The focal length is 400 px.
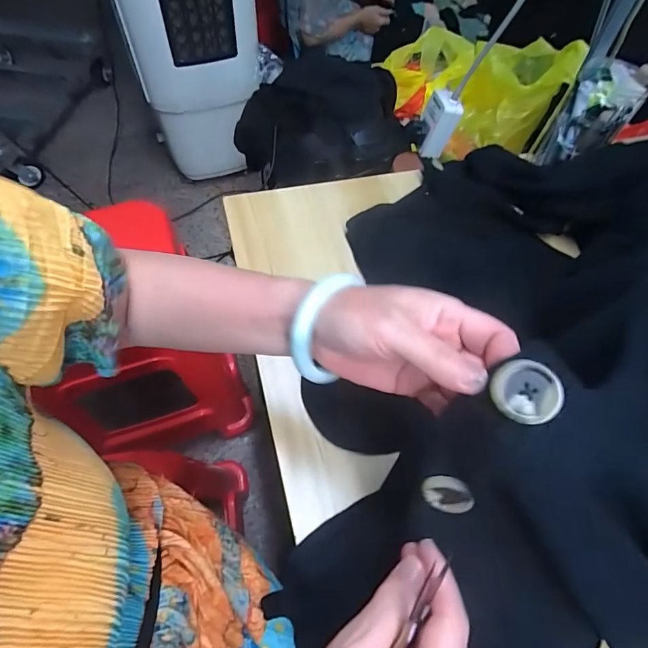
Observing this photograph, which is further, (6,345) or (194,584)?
(194,584)

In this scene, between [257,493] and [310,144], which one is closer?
[310,144]

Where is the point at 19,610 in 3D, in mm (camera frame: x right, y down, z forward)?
(-133, 125, 174)

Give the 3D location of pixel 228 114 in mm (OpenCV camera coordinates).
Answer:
(-295, -642, 1203)

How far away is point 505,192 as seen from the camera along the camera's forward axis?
518 millimetres

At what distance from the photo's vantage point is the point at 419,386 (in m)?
0.238

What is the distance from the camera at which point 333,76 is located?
28.42 inches

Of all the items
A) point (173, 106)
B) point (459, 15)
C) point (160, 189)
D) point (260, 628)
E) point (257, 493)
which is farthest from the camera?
point (459, 15)

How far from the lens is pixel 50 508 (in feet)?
0.635

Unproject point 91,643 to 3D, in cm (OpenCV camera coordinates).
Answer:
(-11.5, 15.8, 19.8)

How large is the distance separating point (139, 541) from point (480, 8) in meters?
2.819

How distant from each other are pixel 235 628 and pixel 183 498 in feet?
0.455

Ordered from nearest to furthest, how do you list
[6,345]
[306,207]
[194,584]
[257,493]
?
[6,345]
[194,584]
[306,207]
[257,493]

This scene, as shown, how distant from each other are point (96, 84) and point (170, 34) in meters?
0.825

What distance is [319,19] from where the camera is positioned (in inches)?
46.92

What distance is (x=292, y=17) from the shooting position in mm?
1232

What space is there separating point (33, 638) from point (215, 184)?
58.38 inches

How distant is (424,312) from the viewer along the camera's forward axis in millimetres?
215

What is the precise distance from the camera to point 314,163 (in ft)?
2.520

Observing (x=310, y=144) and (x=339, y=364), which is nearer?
(x=339, y=364)

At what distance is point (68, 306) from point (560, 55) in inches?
30.08

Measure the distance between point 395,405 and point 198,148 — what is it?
1.232m

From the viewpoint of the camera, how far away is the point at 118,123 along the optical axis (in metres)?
1.626
